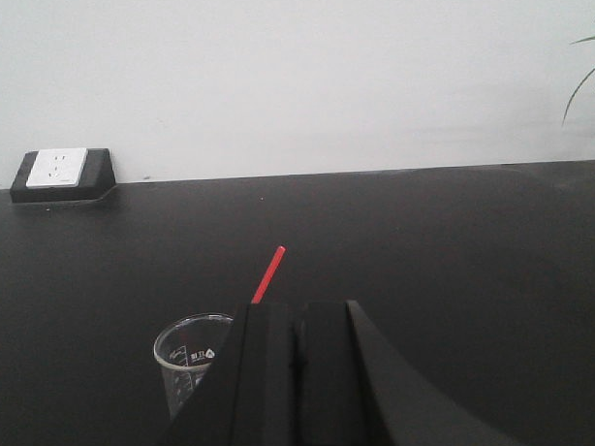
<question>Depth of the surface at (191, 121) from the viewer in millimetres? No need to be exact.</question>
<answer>In camera coordinates, the surface at (191, 121) has a depth of 845mm.</answer>
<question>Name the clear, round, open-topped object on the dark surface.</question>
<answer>It is a clear cup.</answer>
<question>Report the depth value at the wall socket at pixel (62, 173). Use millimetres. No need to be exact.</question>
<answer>The wall socket at pixel (62, 173) is at a depth of 807mm.</answer>
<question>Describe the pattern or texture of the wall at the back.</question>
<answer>The wall is plain and pale, with no obvious pattern.</answer>
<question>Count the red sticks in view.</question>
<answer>There is one red stick.</answer>
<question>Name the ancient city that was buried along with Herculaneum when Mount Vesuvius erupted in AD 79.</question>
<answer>The city was Pompeii.</answer>
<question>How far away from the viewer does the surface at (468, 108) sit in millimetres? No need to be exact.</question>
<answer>Relative to the camera, the surface at (468, 108) sits at a depth of 852mm.</answer>
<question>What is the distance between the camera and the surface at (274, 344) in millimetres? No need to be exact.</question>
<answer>The camera is separated from the surface at (274, 344) by 97mm.</answer>
